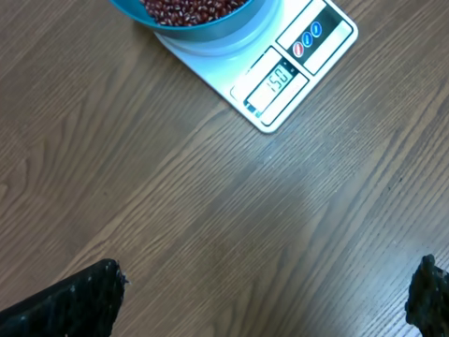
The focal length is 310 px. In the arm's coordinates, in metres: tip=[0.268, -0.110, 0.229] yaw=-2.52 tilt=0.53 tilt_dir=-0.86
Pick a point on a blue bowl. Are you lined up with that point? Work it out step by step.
Blue bowl: pixel (211, 31)
Spot straight below the gripper: (280, 215)
Gap right in the image ≈ -0.060 m
Gap up in the image ≈ 0.166 m
Image right, in the arm's axes = (cos(yaw), sin(yaw)) = (cos(-2.52), sin(-2.52)) = (-0.813, -0.582)
Image up, in the arm's axes = (-sin(yaw), cos(yaw)) = (0.582, -0.813)
Move = gap right × image right + gap up × image up = -0.060 × (-0.813, -0.582) + 0.166 × (0.582, -0.813) = (0.145, -0.100) m
Target = tip + move = (0.268, -0.110) + (0.145, -0.100) = (0.413, -0.210) m
Length of the move = √(0.145² + (-0.100)²) = 0.176 m
Lined up (within 0.02 m)? 0.176 ≥ 0.02, so no
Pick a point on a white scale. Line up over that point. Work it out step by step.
White scale: pixel (264, 65)
Spot straight below the gripper: (280, 215)
Gap right in the image ≈ -0.018 m
Gap up in the image ≈ 0.158 m
Image right, in the arm's axes = (cos(yaw), sin(yaw)) = (cos(-2.52), sin(-2.52)) = (-0.813, -0.582)
Image up, in the arm's axes = (-sin(yaw), cos(yaw)) = (0.582, -0.813)
Move = gap right × image right + gap up × image up = -0.018 × (-0.813, -0.582) + 0.158 × (0.582, -0.813) = (0.107, -0.118) m
Target = tip + move = (0.268, -0.110) + (0.107, -0.118) = (0.375, -0.228) m
Length of the move = √(0.107² + (-0.118)²) = 0.159 m
Lined up before the move (within 0.02 m)? 0.159 ≥ 0.02, so no
